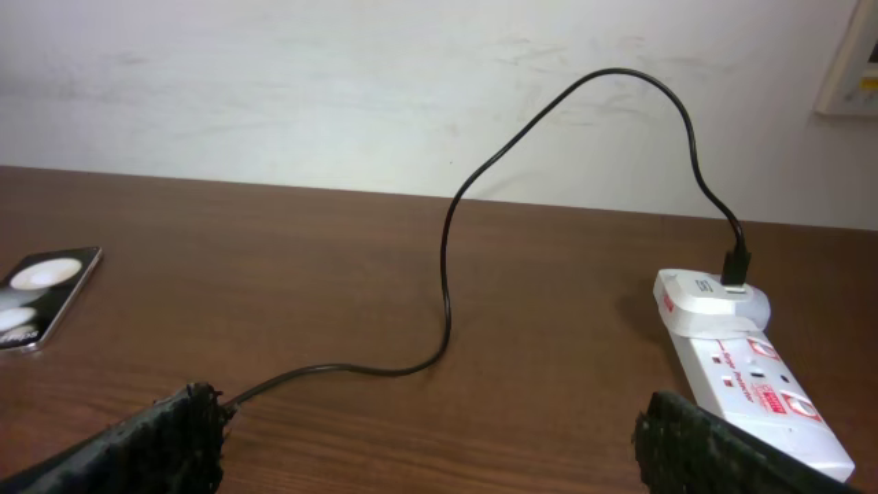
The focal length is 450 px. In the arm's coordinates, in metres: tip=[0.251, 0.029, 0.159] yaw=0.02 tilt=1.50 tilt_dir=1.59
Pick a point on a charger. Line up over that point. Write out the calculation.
Charger: pixel (446, 287)
Spot straight below the gripper: below the image
Error right in the image ≈ 0.009 m
Error up in the image ≈ 0.292 m
Image right, in the arm's axes = (cos(yaw), sin(yaw)) = (cos(0.02), sin(0.02)) = (1.000, 0.020)
Image up, in the arm's axes = (-sin(yaw), cos(yaw)) = (-0.020, 1.000)
Move = error right * image right + error up * image up = 0.009 * (1.000, 0.020) + 0.292 * (-0.020, 1.000) = (0.003, 0.292) m
Target = tip + move = (0.251, 0.029) + (0.003, 0.292) = (0.254, 0.321) m
Length of the move = sqrt(0.003^2 + 0.292^2) = 0.292 m
Lined up before moving (within 0.02 m)? 0.292 >= 0.02, so no
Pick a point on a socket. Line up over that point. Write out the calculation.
Socket: pixel (748, 389)
Spot straight below the gripper: below the image
Error right in the image ≈ 0.207 m
Error up in the image ≈ 0.147 m
Image right, in the arm's axes = (cos(yaw), sin(yaw)) = (cos(0.02), sin(0.02)) = (1.000, 0.020)
Image up, in the arm's axes = (-sin(yaw), cos(yaw)) = (-0.020, 1.000)
Move = error right * image right + error up * image up = 0.207 * (1.000, 0.020) + 0.147 * (-0.020, 1.000) = (0.204, 0.151) m
Target = tip + move = (0.251, 0.029) + (0.204, 0.151) = (0.455, 0.180) m
Length of the move = sqrt(0.204^2 + 0.151^2) = 0.254 m
Lined up before moving (within 0.02 m)? 0.254 >= 0.02, so no
